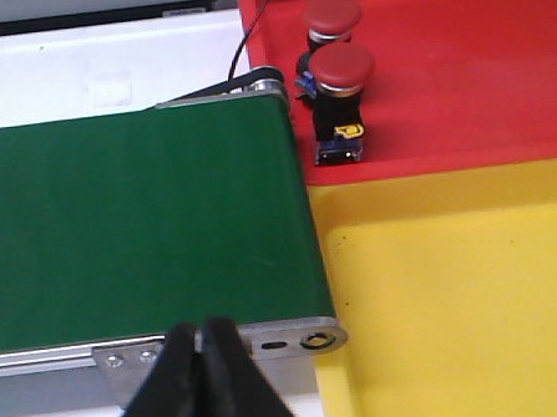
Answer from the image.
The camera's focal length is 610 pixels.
**Given a maximum jaw aperture of 5 centimeters, is the red button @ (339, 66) narrow enough to be grasped between the jaws?
A: Yes
B: No**
A: Yes

**where is the red button @ (339, 66) relative to the red tray @ (480, 26) in camera left/right, up/down, forward/back terms?
A: 14.0 centimeters right, then 5.9 centimeters up, then 12.9 centimeters back
B: 14.0 centimeters right, then 5.9 centimeters down, then 12.9 centimeters back
C: 14.0 centimeters left, then 5.9 centimeters down, then 12.9 centimeters back
D: 14.0 centimeters left, then 5.9 centimeters up, then 12.9 centimeters back**
C: 14.0 centimeters left, then 5.9 centimeters down, then 12.9 centimeters back

